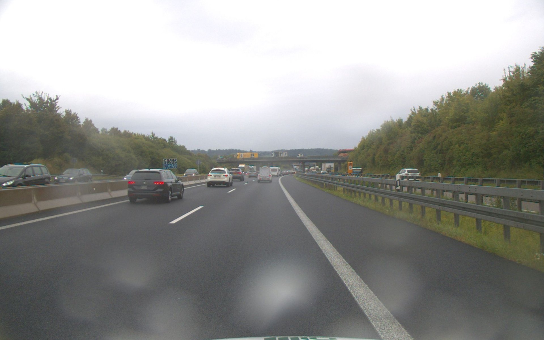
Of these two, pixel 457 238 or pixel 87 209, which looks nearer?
pixel 457 238

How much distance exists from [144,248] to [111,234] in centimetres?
218

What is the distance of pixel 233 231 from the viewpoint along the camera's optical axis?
454 inches

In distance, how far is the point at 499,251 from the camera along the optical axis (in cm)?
891

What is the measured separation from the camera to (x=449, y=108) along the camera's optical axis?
64.0 meters

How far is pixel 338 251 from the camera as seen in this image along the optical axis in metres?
8.75

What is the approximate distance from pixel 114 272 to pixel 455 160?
52497 mm

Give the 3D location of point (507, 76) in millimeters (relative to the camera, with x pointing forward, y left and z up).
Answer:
(48685, -24618, 9188)

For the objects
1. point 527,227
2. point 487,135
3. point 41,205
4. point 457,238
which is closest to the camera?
point 527,227

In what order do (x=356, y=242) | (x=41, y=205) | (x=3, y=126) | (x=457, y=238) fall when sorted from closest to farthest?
(x=356, y=242) → (x=457, y=238) → (x=41, y=205) → (x=3, y=126)

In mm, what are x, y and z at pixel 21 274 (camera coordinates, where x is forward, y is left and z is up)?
(6584, 3668, -1467)

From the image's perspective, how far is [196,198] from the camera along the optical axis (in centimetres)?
2406

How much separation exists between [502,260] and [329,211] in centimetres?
925

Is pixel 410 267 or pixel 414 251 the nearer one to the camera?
pixel 410 267

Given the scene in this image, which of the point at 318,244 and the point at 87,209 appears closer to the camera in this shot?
the point at 318,244

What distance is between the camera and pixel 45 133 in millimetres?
62374

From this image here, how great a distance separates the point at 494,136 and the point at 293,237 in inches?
1577

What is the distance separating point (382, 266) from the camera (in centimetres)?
742

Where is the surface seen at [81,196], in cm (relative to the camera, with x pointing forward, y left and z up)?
(1874, 799, -115)

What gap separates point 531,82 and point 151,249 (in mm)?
43628

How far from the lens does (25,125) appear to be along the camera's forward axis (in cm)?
5198

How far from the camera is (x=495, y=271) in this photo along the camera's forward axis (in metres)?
7.12

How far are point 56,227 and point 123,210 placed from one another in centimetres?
474
